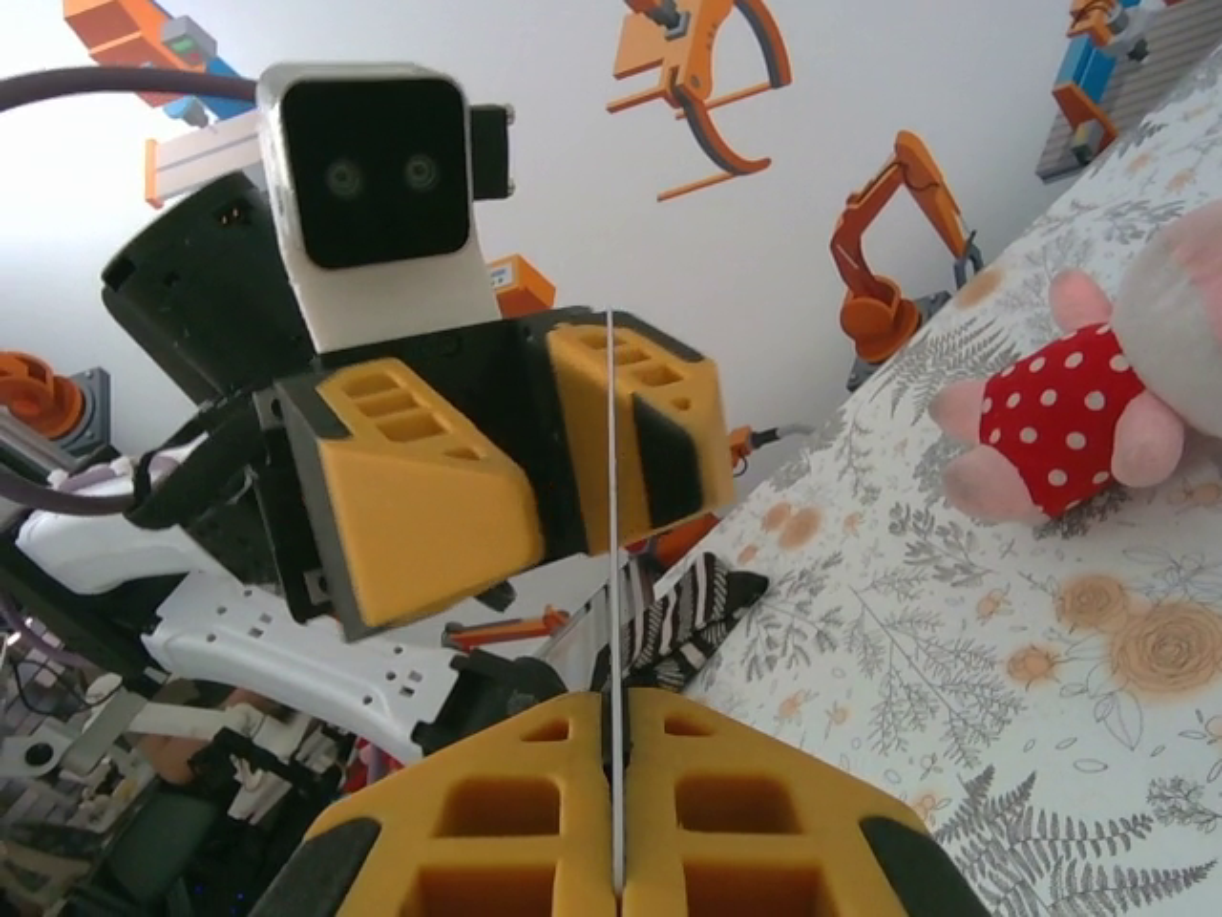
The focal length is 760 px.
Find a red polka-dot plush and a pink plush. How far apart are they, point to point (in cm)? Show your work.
Red polka-dot plush: pixel (1054, 405), depth ≈ 35.0 cm
Pink plush: pixel (1093, 411), depth ≈ 33.8 cm
Difference across the image ≈ 1.1 cm
Depth difference = 35.0 - 33.8 = 1.2 cm
Distance = sqrt(difference across the image^2 + depth difference^2) = sqrt(1.1^2 + 1.2^2) = 1.6 cm
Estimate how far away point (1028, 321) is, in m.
0.515
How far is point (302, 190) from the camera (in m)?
0.168
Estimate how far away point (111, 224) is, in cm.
63.0
